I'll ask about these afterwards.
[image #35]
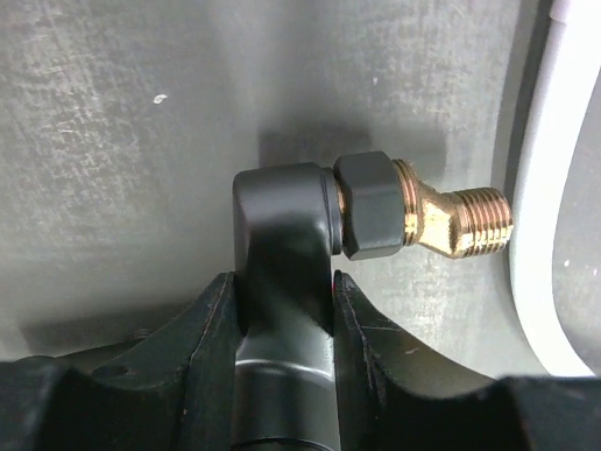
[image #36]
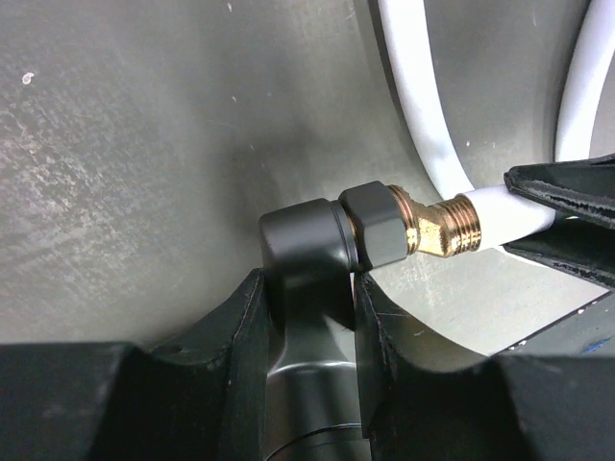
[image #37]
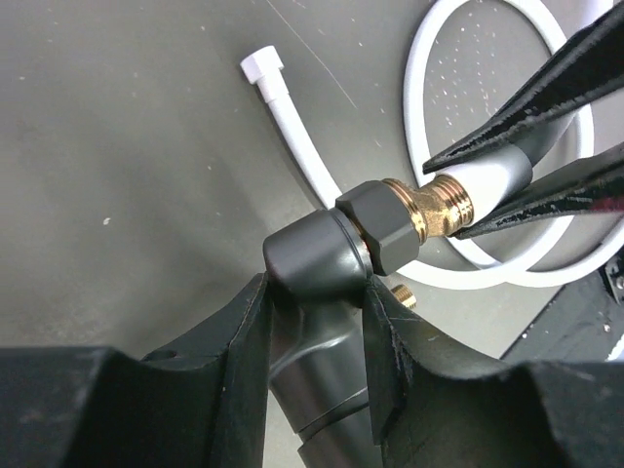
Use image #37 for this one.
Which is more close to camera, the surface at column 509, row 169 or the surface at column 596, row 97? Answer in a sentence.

When the surface at column 509, row 169 and the surface at column 596, row 97 are compared by distance to the camera, the closer is the surface at column 596, row 97.

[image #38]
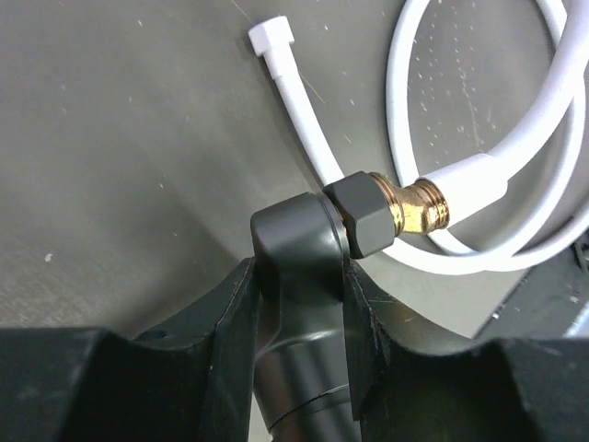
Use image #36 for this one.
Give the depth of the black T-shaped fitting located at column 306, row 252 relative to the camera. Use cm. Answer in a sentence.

Along the camera's viewing axis, the black T-shaped fitting located at column 306, row 252 is 11.4 centimeters out.

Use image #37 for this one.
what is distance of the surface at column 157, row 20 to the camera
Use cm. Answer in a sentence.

The depth at the surface at column 157, row 20 is 20.9 centimeters.

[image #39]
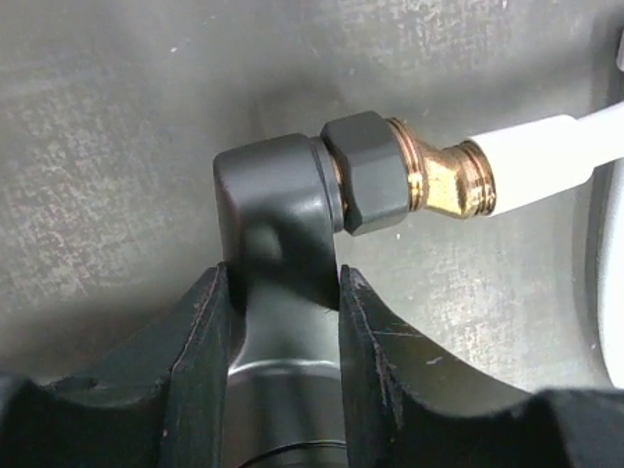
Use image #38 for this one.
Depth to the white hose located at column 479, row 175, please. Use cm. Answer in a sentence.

From the lens, the white hose located at column 479, row 175 is about 13.3 centimeters away.

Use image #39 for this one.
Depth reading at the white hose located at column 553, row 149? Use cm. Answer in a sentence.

The camera is separated from the white hose located at column 553, row 149 by 14.1 centimeters.

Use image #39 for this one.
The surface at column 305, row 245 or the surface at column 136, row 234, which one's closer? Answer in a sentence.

Between the surface at column 136, row 234 and the surface at column 305, row 245, the one closer to the camera is the surface at column 305, row 245.

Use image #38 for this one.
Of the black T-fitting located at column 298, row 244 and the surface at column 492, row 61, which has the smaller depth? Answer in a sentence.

Between the black T-fitting located at column 298, row 244 and the surface at column 492, row 61, the one closer to the camera is the black T-fitting located at column 298, row 244.

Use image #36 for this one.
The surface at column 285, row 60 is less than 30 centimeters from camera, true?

Yes.

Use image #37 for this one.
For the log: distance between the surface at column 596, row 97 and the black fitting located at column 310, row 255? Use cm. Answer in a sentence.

From the surface at column 596, row 97 to the black fitting located at column 310, row 255 it is 8.9 centimeters.

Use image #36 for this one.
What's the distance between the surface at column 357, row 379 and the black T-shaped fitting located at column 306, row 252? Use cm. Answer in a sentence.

The real-world distance between the surface at column 357, row 379 and the black T-shaped fitting located at column 306, row 252 is approximately 5.5 centimeters.

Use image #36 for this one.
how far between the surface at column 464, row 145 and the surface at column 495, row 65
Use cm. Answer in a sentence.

The segment joining the surface at column 464, row 145 and the surface at column 495, row 65 has a length of 3.5 centimeters.

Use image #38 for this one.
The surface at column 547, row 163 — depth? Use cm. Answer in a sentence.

The z-distance from the camera to the surface at column 547, row 163 is 34.0 centimeters.

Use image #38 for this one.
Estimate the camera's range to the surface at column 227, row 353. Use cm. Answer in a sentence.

By my estimate, the surface at column 227, row 353 is 8.2 centimeters from the camera.

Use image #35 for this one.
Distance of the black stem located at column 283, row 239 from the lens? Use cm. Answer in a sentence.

The black stem located at column 283, row 239 has a depth from the camera of 11.9 centimeters.

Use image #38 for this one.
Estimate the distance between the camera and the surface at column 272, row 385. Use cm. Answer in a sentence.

The surface at column 272, row 385 is at a depth of 13.5 centimeters.

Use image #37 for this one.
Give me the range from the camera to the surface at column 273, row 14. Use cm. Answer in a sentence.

Looking through the camera, the surface at column 273, row 14 is about 23.8 centimeters away.

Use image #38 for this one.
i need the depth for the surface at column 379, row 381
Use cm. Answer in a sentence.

The distance between the lens and the surface at column 379, row 381 is 7.2 centimeters.

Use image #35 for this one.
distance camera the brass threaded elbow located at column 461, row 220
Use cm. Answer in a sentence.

By my estimate, the brass threaded elbow located at column 461, row 220 is 12.8 centimeters from the camera.

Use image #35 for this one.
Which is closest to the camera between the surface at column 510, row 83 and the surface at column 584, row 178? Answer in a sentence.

Looking at the surface at column 510, row 83 and the surface at column 584, row 178, the camera sits closer to the surface at column 510, row 83.

